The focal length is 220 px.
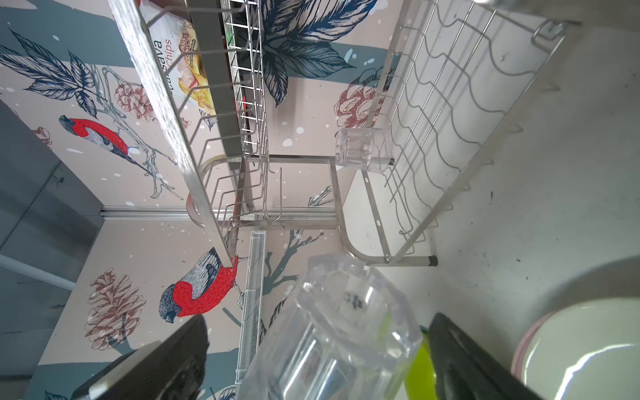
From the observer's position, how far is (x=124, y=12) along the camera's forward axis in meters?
0.11

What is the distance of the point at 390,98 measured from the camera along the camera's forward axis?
1.748 ft

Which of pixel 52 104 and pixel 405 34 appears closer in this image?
pixel 405 34

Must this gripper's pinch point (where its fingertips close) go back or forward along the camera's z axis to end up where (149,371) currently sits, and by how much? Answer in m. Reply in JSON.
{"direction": "back", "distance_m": 0.030}

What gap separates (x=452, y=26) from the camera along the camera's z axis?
336mm

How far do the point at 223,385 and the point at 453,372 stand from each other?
0.83 metres

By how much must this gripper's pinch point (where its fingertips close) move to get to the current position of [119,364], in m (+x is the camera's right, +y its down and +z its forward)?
(-0.120, 0.044, 0.041)

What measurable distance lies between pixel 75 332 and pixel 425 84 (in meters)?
1.14

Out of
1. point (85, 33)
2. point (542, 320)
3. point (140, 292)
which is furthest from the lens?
point (140, 292)

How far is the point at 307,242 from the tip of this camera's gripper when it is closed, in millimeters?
863

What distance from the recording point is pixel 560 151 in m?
0.20

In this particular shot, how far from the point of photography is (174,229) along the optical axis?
896 millimetres

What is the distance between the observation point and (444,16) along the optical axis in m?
0.35

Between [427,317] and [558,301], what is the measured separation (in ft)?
0.70

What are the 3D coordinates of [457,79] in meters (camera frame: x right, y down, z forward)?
(0.198, -0.157, 0.321)

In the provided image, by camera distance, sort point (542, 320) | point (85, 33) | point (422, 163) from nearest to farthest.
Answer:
point (542, 320) < point (422, 163) < point (85, 33)

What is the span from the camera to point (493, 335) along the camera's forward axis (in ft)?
0.87

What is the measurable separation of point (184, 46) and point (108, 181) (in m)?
0.68

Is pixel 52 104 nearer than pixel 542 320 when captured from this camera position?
No

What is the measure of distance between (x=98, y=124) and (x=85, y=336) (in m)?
0.60

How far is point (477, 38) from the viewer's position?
293 mm

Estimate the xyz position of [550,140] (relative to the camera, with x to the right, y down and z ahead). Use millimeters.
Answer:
(219, -50, 212)

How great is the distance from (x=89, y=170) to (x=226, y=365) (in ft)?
2.44

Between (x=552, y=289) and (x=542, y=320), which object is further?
(x=552, y=289)

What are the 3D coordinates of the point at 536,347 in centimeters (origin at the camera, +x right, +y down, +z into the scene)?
(18.3, 11.9, 18.8)

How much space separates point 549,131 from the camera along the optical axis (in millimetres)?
213

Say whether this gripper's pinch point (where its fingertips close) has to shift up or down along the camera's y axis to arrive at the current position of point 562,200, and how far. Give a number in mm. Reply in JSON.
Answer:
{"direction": "up", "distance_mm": 48}
